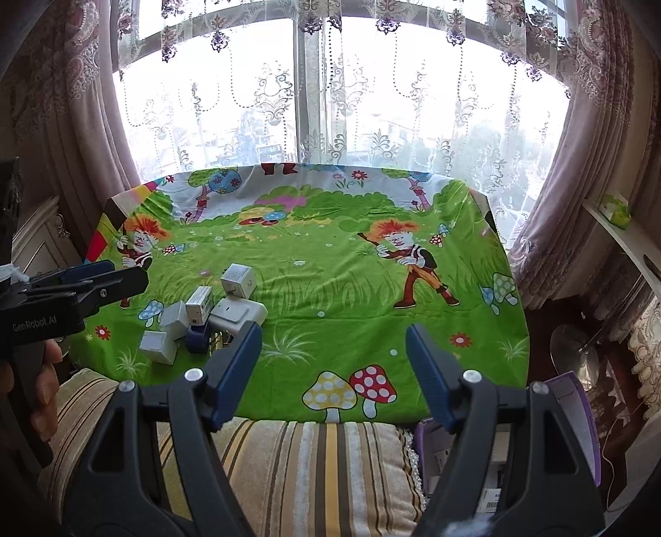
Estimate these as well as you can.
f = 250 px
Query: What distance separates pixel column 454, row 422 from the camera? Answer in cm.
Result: 6 cm
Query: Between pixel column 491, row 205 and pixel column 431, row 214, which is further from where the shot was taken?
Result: Pixel column 491, row 205
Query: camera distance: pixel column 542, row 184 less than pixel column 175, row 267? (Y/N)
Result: N
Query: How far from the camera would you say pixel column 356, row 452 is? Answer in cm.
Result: 18 cm
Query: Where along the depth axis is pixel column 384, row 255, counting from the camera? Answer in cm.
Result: 48 cm
